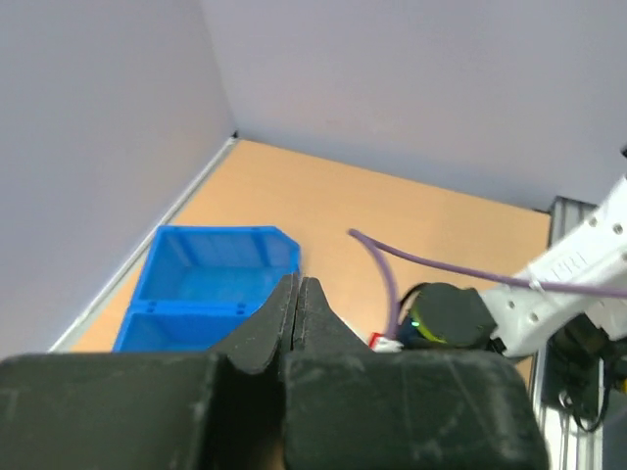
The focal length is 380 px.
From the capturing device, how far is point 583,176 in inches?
27.24

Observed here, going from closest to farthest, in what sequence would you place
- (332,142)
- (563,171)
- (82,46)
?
(82,46) < (563,171) < (332,142)

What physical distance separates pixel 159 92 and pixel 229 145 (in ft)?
0.834

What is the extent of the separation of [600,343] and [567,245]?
0.785 ft

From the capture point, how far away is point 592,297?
0.308 meters

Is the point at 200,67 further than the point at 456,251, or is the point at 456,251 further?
the point at 200,67

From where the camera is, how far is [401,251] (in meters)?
0.697

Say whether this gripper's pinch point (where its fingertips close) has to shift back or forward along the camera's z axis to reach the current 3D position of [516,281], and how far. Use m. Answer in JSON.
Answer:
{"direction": "forward", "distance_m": 0.189}

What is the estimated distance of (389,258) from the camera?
715 millimetres

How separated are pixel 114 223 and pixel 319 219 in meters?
0.388

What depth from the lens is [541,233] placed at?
72.6 centimetres

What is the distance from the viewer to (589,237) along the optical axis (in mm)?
298

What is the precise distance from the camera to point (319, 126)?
0.858 meters

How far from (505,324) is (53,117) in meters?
0.632

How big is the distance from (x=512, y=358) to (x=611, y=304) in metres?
0.158

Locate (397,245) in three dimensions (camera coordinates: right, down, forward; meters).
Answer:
(0.154, 0.009, 0.731)

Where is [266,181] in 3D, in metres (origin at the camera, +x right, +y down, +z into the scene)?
(-0.110, -0.131, 0.856)

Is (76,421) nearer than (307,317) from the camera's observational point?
Yes

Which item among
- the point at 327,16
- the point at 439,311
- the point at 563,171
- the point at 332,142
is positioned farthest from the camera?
the point at 332,142

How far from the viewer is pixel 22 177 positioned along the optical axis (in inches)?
20.79

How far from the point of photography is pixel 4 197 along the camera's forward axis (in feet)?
1.687

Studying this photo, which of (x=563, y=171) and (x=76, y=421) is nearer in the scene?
(x=76, y=421)

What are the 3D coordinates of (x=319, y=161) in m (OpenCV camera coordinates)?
(0.008, -0.183, 0.883)

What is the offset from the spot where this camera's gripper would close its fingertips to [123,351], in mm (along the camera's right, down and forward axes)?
(-264, 139, 385)

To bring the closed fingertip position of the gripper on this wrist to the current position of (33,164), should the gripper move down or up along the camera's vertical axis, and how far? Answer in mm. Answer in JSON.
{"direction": "up", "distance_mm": 123}

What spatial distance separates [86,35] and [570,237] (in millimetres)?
660

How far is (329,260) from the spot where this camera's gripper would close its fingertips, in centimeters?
57.3
